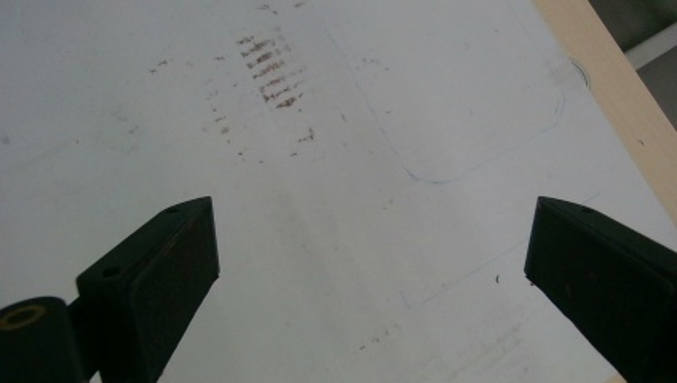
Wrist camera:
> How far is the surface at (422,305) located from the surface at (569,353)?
about 12.4 centimeters
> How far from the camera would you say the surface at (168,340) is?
about 7.1 centimeters
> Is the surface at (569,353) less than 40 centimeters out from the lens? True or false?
true
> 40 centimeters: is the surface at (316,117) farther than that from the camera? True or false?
false
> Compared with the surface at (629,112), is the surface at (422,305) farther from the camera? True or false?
false
